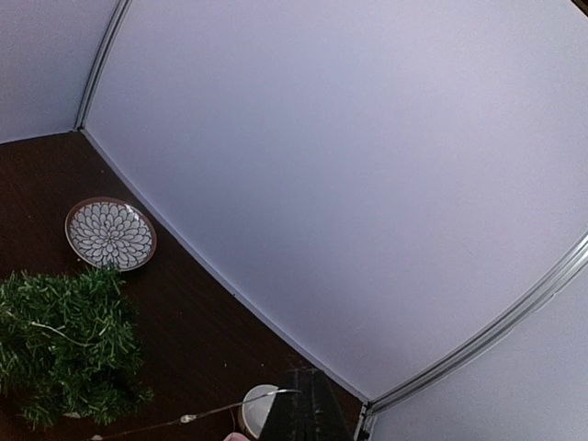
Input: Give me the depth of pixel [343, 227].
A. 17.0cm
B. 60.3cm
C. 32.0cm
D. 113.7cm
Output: B
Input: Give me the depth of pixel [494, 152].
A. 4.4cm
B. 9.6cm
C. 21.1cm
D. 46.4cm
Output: D
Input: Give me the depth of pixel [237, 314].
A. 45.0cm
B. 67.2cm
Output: B
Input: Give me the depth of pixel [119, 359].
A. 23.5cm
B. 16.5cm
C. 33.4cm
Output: A
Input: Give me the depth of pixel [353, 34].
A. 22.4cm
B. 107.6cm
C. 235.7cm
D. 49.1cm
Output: D
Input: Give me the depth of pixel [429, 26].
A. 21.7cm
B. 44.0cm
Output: B
